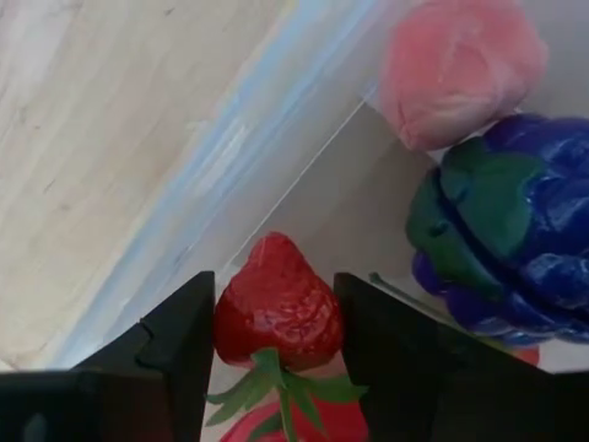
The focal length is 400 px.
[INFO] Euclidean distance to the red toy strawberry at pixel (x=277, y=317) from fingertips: 23 mm.
